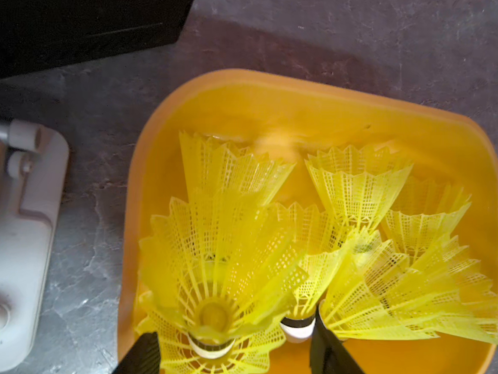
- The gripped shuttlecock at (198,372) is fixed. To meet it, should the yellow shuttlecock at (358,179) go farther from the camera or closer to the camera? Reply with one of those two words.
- closer
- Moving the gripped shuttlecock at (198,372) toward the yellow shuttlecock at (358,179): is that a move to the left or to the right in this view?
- right
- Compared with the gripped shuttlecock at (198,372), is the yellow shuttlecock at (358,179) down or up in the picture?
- up
